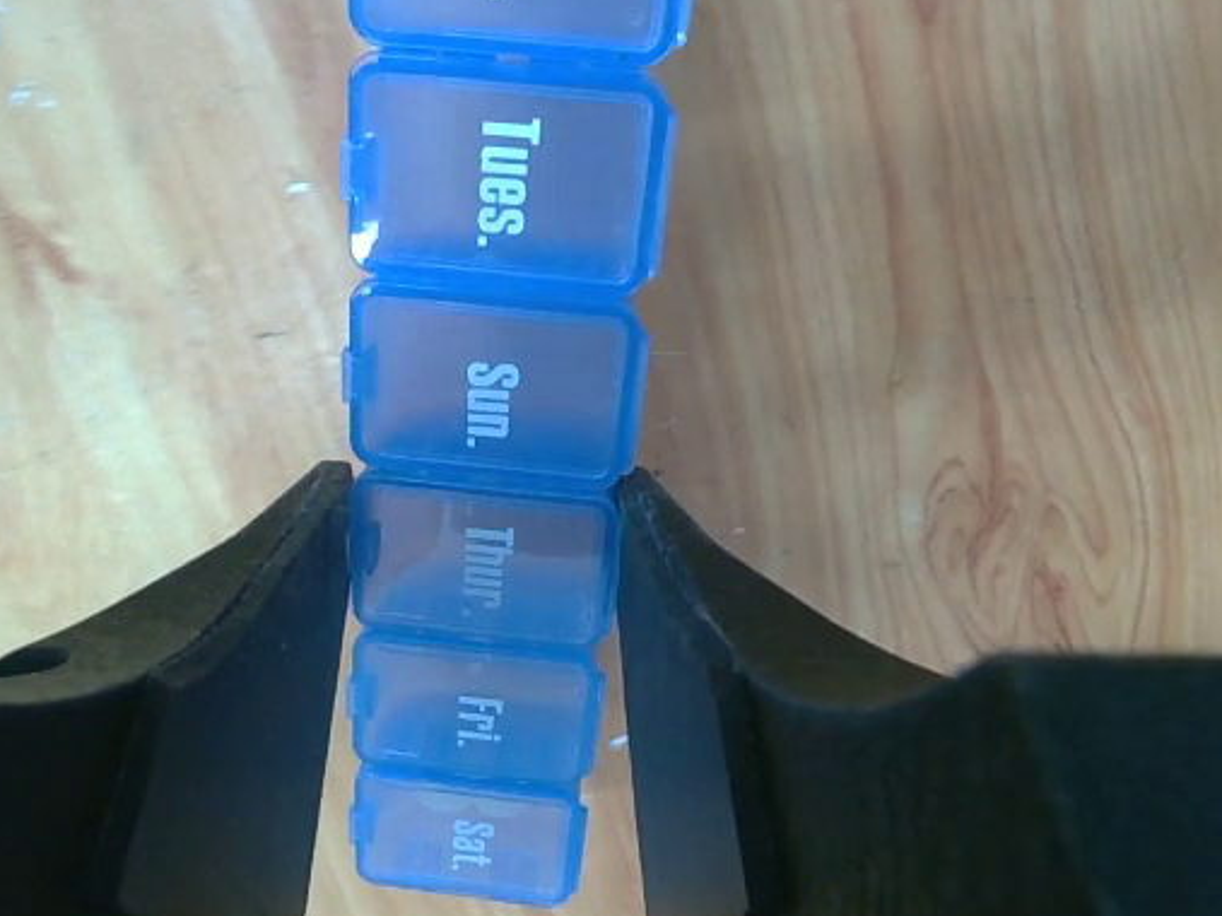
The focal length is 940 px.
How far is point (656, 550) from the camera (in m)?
0.107
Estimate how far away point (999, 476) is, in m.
0.176
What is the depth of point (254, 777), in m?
0.092
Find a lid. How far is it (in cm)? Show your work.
Location: (509, 174)
Edge pixels: (347, 164), (665, 186)
Apparent span = sqrt((665 - 347)**2 + (186 - 164)**2) = 319 px
Real span ~ 3.9 cm
Distance from the camera = focal length * real span / apparent span = 940 * 3.9 / 319 = 11.5 cm
